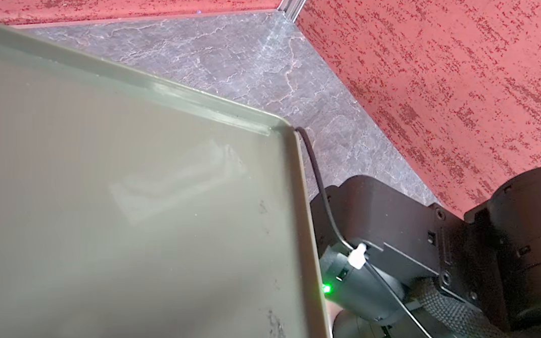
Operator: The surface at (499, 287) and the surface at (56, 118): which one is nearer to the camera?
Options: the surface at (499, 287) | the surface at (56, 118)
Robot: the surface at (56, 118)
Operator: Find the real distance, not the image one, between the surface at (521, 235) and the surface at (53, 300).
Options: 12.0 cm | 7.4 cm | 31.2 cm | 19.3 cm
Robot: 19.3 cm
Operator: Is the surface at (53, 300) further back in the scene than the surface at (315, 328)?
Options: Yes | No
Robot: No
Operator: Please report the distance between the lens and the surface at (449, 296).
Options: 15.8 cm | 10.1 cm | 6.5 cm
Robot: 15.8 cm
